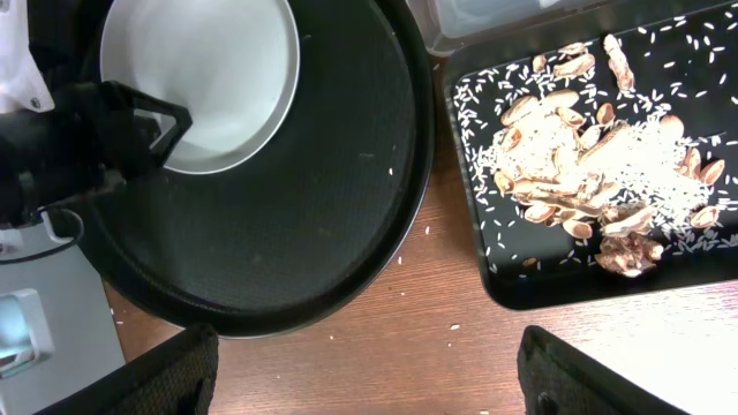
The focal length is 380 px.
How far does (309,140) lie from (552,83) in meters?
0.196

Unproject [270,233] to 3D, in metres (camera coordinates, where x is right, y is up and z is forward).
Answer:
(-0.085, -0.024, 0.334)

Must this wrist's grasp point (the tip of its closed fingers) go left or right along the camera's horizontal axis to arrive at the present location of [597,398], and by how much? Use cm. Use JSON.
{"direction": "right", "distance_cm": 4.0}

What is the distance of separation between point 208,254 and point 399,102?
0.221 meters

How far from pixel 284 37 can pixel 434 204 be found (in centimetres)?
18.9

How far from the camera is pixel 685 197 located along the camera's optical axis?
26.5cm

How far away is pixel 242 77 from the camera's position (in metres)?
0.326

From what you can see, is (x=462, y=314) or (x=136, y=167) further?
(x=462, y=314)

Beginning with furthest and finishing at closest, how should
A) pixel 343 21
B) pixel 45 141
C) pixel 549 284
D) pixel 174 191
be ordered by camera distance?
pixel 174 191 > pixel 343 21 > pixel 549 284 > pixel 45 141

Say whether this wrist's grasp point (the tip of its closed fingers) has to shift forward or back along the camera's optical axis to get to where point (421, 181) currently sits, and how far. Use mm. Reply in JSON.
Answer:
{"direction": "forward", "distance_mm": 193}

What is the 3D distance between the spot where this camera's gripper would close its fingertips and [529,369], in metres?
0.040

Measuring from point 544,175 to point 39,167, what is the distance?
32.7cm

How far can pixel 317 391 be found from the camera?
339 millimetres

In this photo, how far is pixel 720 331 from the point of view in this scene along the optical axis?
0.271m

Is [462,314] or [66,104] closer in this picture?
[66,104]

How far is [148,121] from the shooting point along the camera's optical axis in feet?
0.929

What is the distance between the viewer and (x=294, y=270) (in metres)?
0.331

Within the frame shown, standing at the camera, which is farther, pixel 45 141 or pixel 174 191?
pixel 174 191

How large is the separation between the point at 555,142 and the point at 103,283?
438 millimetres

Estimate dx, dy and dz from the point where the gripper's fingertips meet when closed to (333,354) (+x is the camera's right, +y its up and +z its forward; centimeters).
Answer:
(-2.8, -9.7, 23.8)

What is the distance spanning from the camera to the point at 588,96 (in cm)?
27.4

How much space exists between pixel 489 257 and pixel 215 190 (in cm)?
24.6

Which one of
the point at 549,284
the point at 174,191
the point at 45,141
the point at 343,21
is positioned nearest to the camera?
the point at 45,141

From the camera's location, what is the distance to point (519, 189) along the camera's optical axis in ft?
0.937

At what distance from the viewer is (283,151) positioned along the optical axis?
325 millimetres

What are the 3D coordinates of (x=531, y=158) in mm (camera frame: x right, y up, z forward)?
(125, 37, 282)

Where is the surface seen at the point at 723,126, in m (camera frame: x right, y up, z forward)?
(0.250, 0.056, 0.260)
